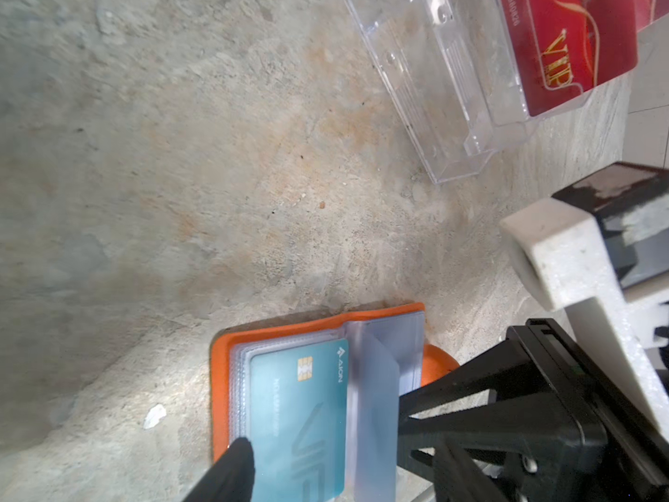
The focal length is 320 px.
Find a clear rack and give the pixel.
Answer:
(434,70)

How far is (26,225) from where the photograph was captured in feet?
0.34

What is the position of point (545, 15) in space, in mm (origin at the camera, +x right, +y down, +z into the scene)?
(114, -118, 175)

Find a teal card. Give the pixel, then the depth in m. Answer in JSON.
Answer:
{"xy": [298, 411], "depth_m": 0.153}

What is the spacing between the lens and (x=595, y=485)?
113 millimetres

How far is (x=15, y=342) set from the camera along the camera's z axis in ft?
0.34

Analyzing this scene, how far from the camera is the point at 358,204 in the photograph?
18.6 cm

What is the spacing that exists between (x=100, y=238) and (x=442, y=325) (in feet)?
0.74

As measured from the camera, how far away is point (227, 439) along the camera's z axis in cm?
14.0

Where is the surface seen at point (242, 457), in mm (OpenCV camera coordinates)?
(-24, 52, 82)

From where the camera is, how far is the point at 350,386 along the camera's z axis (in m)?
0.17

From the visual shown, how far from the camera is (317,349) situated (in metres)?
0.16

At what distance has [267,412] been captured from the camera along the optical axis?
144 millimetres

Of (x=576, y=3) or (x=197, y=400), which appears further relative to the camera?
(x=576, y=3)

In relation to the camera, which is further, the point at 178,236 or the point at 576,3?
the point at 576,3

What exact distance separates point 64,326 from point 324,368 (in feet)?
0.35

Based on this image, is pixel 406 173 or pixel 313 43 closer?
pixel 313 43

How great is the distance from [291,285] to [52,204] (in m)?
0.10
